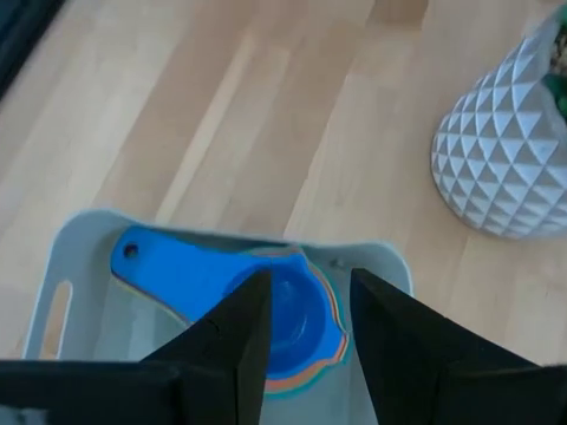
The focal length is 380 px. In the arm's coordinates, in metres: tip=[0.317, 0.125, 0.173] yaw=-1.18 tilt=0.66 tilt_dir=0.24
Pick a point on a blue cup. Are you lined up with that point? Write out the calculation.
Blue cup: pixel (298, 313)
Spot straight below the gripper: (261, 314)
Offset right in the image ≈ 0.016 m
Offset up in the image ≈ -0.002 m
Image right, in the arm's axes = (cos(yaw), sin(yaw)) = (cos(-1.18), sin(-1.18)) = (0.381, -0.925)
Image up, in the arm's axes = (-sin(yaw), cos(yaw)) = (0.925, 0.381)
Move = offset right × image right + offset up × image up = 0.016 × (0.381, -0.925) + (-0.002) × (0.925, 0.381) = (0.004, -0.016) m
Goal = tip + move = (0.317, 0.125) + (0.004, -0.016) = (0.321, 0.109) m
Distance to move = √(0.004² + (-0.016)²) = 0.016 m
Lined up (within 0.02 m)? 0.016 < 0.02, so yes
